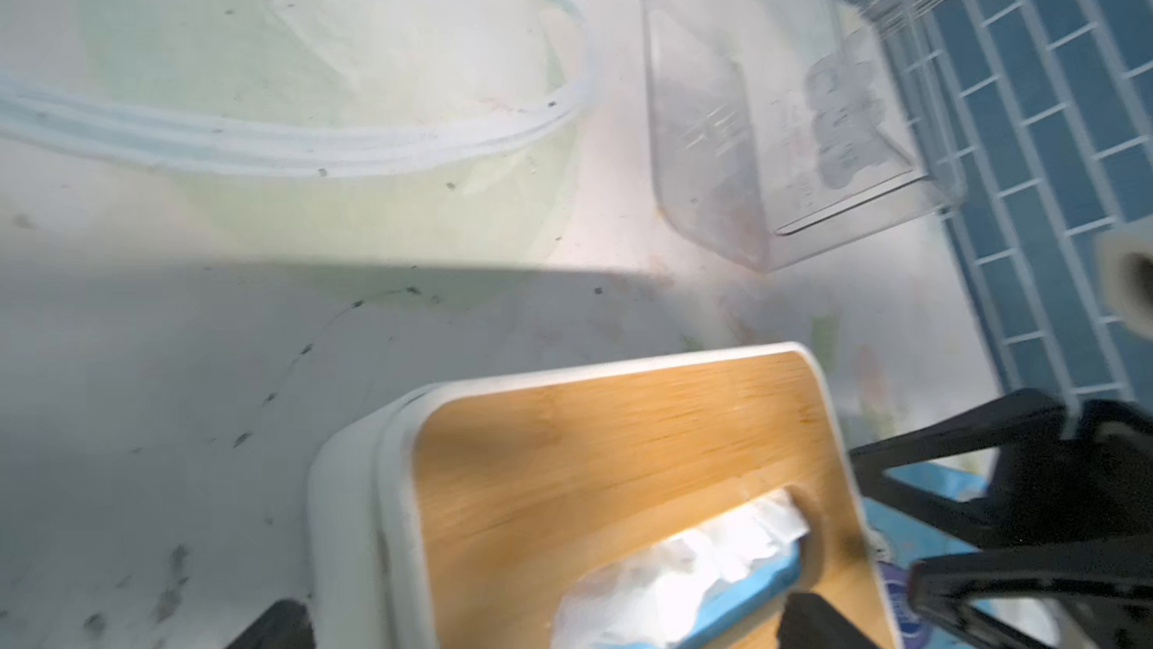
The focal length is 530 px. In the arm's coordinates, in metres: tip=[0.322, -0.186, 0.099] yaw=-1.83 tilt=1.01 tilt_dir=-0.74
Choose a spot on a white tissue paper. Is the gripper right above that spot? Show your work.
White tissue paper: at (638, 600)
Where the gripper would land: (506, 598)
Gap right in the image ≈ 0.040 m
Gap up in the image ≈ -0.004 m
Image right, in the arm's axes = (cos(yaw), sin(yaw)) = (cos(-1.83), sin(-1.83)) = (-0.256, -0.967)
Image up, in the arm's axes = (-sin(yaw), cos(yaw)) = (0.967, -0.256)
Move = gap right × image right + gap up × image up = 0.040 × (-0.256, -0.967) + (-0.004) × (0.967, -0.256) = (-0.014, -0.038) m
Goal = tip + move = (0.322, -0.186) + (-0.014, -0.038) = (0.308, -0.224) m
Distance to move = √((-0.014)² + (-0.038)²) = 0.040 m
Lined up (within 0.02 m)? 0.040 ≥ 0.02, so no
